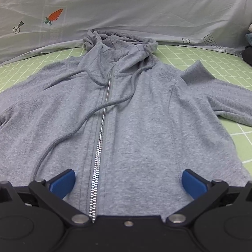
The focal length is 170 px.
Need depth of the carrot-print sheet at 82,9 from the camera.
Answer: 413 mm
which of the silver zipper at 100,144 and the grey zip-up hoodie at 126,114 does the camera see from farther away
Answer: the grey zip-up hoodie
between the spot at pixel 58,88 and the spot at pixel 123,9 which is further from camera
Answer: the spot at pixel 123,9
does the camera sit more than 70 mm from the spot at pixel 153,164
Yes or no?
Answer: yes
